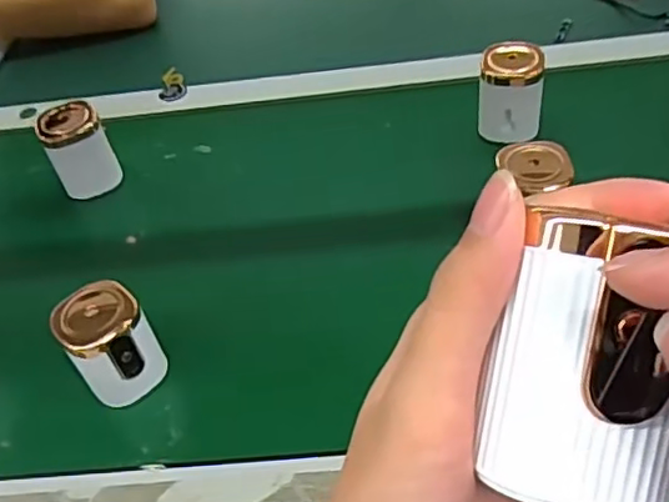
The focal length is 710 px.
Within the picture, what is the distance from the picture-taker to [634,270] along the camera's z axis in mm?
141

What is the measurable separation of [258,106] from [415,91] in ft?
0.504

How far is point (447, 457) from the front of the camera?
18.1cm

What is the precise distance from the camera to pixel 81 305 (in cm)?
47.9

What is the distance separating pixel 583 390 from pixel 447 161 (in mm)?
543

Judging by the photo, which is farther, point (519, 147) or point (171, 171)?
point (171, 171)

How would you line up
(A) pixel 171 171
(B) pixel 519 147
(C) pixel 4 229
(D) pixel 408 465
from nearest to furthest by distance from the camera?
(D) pixel 408 465 < (B) pixel 519 147 < (A) pixel 171 171 < (C) pixel 4 229

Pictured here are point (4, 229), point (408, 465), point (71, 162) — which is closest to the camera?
point (408, 465)

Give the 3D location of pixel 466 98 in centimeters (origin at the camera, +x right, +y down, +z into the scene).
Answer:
(12.3, -14.3, 66.4)

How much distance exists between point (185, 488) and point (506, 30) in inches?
25.36

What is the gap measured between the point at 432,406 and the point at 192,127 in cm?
57.5

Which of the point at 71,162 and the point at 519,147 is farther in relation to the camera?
the point at 71,162

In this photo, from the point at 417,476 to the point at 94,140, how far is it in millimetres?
550

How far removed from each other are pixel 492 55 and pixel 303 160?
215 millimetres

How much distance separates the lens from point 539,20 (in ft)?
2.717

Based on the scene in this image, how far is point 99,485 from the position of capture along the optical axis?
1.522ft

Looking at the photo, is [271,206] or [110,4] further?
[110,4]

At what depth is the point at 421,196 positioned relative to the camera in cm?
72.2

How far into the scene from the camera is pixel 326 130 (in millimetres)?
715

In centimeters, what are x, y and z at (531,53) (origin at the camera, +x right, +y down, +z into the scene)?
(17.2, -17.3, 62.2)

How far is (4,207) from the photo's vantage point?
0.806 m

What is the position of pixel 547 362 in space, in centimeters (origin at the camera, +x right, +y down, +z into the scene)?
(5.1, 2.7, 17.2)

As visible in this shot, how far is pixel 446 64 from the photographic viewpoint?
0.662 meters
